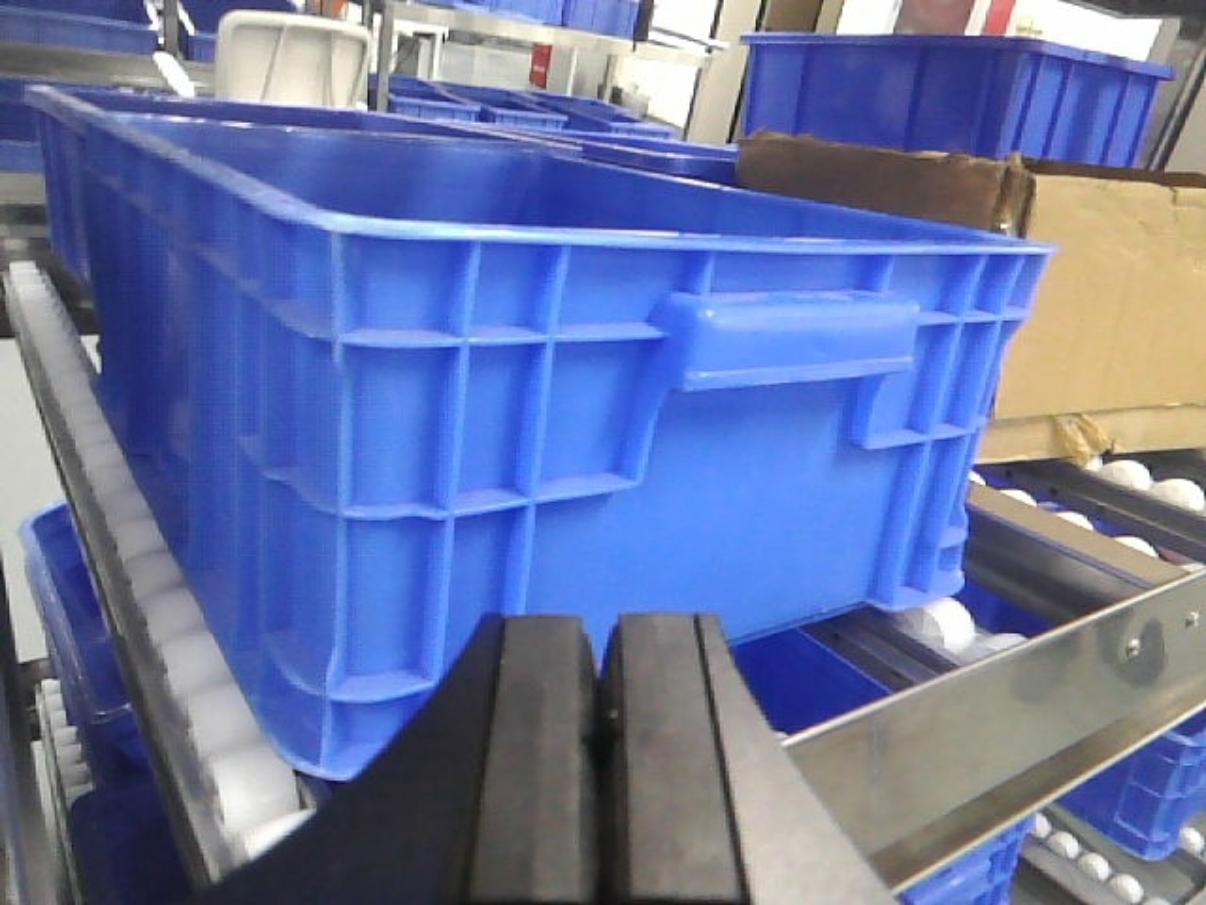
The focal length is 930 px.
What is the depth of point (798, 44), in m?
1.124
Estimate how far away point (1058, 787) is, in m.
0.415
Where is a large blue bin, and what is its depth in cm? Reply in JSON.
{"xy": [568, 361], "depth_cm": 27.3}
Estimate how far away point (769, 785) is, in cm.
8.0
